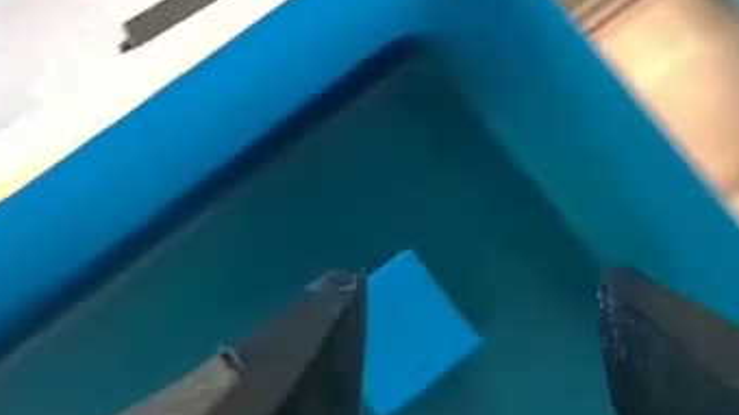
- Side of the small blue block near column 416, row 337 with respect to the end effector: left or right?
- That's left.
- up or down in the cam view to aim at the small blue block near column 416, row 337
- Down, toward the small blue block near column 416, row 337.
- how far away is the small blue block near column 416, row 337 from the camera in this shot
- Roughly 16.9 cm from the viewpoint.
